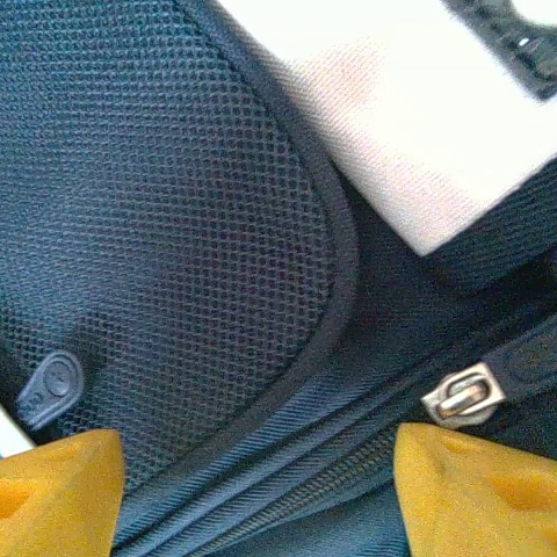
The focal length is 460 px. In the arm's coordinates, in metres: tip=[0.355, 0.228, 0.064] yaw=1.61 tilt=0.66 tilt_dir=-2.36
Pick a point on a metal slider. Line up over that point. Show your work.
Metal slider: at (465, 393)
Spot straight below the gripper: (280, 436)
Error right in the picture ≈ 0.037 m
Error up in the picture ≈ 0.012 m
Picture right, in the arm's axes = (cos(yaw), sin(yaw)) = (cos(1.61), sin(1.61)) = (-0.039, 0.999)
Picture up, in the arm's axes = (-sin(yaw), cos(yaw)) = (-0.999, -0.039)
Move = error right · picture right + error up · picture up = 0.037 · (-0.039, 0.999) + 0.012 · (-0.999, -0.039) = (-0.013, 0.036) m
Goal = tip + move = (0.355, 0.228) + (-0.013, 0.036) = (0.342, 0.264) m
Distance to move = √((-0.013)² + 0.036²) = 0.038 m
Already lined up (within 0.02 m)? 0.038 ≥ 0.02, so no
